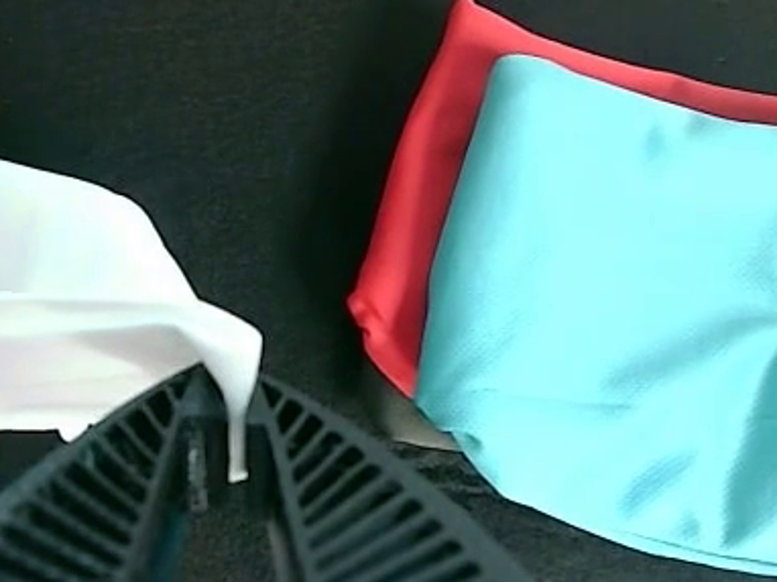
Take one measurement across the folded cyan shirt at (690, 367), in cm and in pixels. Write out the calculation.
Real size: about 12.7 cm
Edge pixels: (652, 553), (742, 124)
Size in the image = sqrt((742 - 652)^2 + (553 - 124)^2) = 438 px
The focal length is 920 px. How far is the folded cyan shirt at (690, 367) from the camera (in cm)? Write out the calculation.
Depth = focal length * real size / size in the image = 920 * 12.7 / 438 = 26.7 cm
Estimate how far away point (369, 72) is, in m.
0.359
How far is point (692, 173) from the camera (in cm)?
27.3
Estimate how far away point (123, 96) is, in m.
0.348
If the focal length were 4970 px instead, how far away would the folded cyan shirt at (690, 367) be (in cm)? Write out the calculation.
Depth = focal length * real size / size in the image = 4970 * 12.7 / 438 = 144.1 cm
